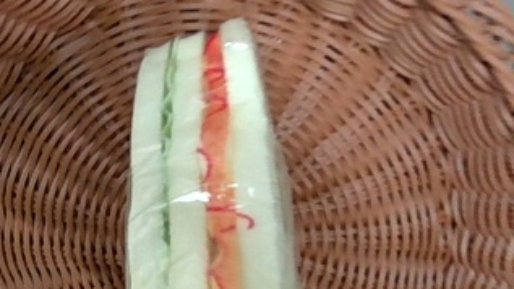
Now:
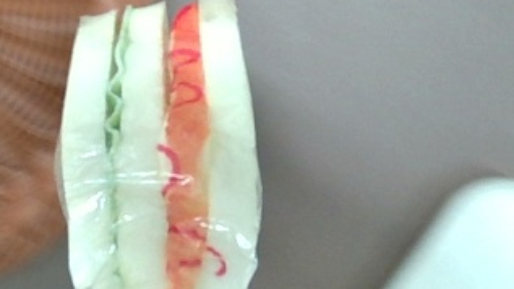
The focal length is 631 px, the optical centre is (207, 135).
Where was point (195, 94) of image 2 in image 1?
moved
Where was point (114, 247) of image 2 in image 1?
moved
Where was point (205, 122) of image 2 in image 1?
moved
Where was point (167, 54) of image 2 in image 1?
moved
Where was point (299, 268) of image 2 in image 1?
out of view
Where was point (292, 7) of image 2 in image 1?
out of view
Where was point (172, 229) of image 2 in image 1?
moved
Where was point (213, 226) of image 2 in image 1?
moved
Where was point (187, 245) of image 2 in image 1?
moved
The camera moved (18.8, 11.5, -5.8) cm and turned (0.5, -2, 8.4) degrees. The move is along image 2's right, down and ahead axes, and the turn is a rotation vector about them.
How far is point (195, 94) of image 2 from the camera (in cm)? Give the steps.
Same point in image 1: it moved, so can't triangulate
Depth ≈ 15.3 cm
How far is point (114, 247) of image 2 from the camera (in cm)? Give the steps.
Same point in image 1: it moved, so can't triangulate
Depth ≈ 13.7 cm
